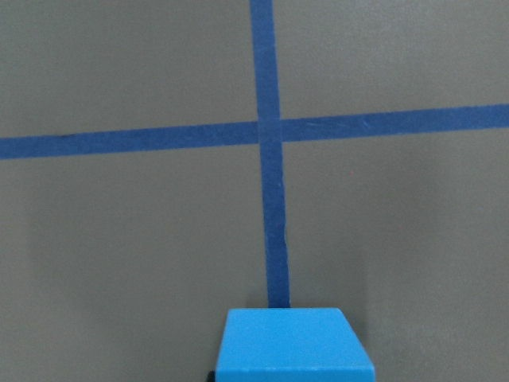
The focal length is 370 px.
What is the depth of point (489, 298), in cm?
16.0
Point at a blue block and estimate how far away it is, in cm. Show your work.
Position in the image: (296, 344)
Endpoints: (221, 344), (361, 344)
Span in the image = 361 - 221 = 140 px
Actual span ≈ 4.6 cm
Distance = focal length × actual span / span in the image = 370 × 4.6 / 140 = 12.2 cm
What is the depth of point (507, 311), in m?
0.160
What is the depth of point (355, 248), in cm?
16.4
